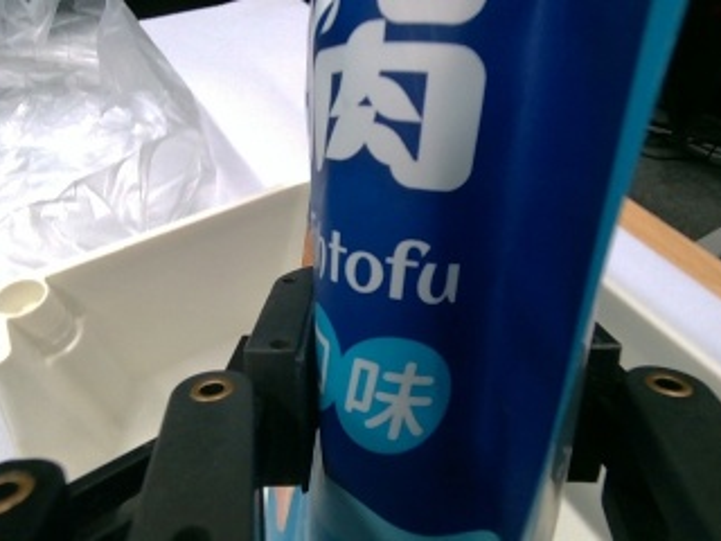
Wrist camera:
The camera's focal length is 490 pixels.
the depth at pixel (654, 386) (cm)? Answer in a sentence.
In camera coordinates, pixel (654, 386) has a depth of 6.8 centimetres.
Tell me if pixel (82, 154) is farther away than pixel (695, 413).
Yes
What's the distance from my viewpoint to pixel (181, 483) (cm)? Answer in a sentence.
The distance between the lens and pixel (181, 483) is 5.2 centimetres.
For this image, determine the depth of pixel (163, 258). (in cm) Answer in a sentence.
The distance between the lens and pixel (163, 258) is 19.7 centimetres.
In this picture, how far from the camera is pixel (140, 309) (cm)? Answer in a sentence.
The estimated depth of pixel (140, 309) from the camera is 20.6 centimetres.
What's the depth of pixel (334, 492) in this frame (cm)? Answer in a sentence.
The camera is separated from pixel (334, 492) by 7.2 centimetres.
Pixel (181, 483) to pixel (334, 492), how far (cm)? Answer in a sentence.
The actual distance between pixel (181, 483) and pixel (334, 492) is close to 2.7 centimetres.
